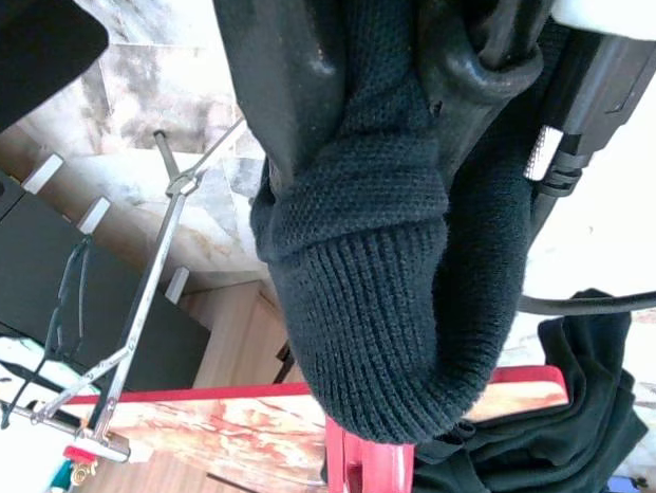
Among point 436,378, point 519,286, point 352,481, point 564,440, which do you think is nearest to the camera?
point 436,378

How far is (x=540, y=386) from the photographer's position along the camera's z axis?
45.1 centimetres

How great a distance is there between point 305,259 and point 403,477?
0.128m

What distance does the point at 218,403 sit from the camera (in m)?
0.626

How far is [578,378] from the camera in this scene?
48.8 centimetres

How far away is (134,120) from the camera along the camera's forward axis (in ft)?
3.464

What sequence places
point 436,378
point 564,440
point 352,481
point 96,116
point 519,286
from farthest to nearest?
point 96,116 → point 564,440 → point 352,481 → point 519,286 → point 436,378

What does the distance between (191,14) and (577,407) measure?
94.6 cm

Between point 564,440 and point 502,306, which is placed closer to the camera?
point 502,306

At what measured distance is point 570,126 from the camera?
0.292 feet

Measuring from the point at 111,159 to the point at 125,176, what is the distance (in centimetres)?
6.4

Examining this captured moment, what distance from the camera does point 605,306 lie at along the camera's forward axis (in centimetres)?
17.1

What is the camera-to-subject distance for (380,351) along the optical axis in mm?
59

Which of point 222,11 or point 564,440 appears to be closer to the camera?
point 222,11

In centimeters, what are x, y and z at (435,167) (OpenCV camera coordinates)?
(1.6, -1.1, 6.1)

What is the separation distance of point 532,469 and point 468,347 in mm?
560

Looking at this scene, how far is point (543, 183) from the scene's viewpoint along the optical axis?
0.331 feet

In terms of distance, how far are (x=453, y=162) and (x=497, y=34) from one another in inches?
0.78

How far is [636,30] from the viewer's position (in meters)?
0.067

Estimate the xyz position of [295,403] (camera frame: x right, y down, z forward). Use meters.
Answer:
(-0.046, 0.220, 0.576)

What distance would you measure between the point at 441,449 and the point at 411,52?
1.880 ft

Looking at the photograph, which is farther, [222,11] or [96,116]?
[96,116]

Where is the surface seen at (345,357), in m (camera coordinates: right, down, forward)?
(0.003, 0.016, 0.061)
